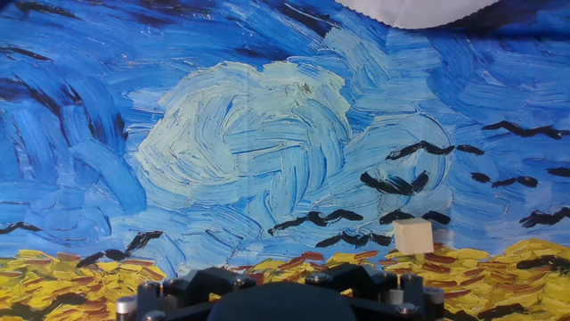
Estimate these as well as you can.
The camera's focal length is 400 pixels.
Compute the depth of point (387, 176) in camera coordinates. 16.8 in
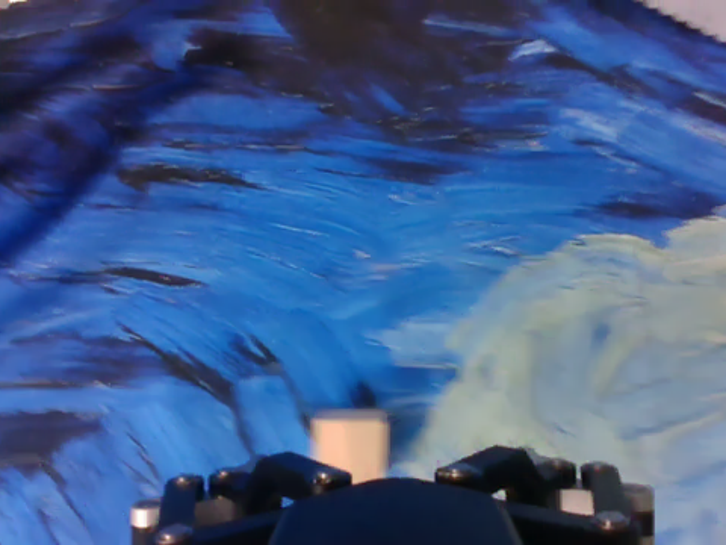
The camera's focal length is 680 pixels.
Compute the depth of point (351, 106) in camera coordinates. 12.9 in
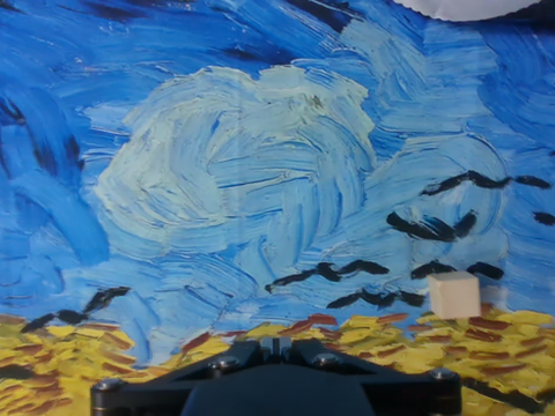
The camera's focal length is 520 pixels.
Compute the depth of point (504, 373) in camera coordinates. 16.8 in
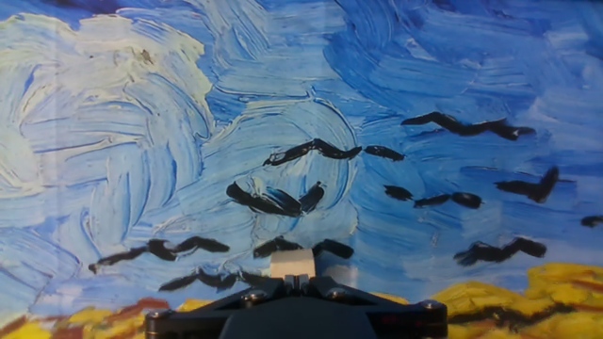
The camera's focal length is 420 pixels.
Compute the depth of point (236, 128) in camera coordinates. 12.1 in
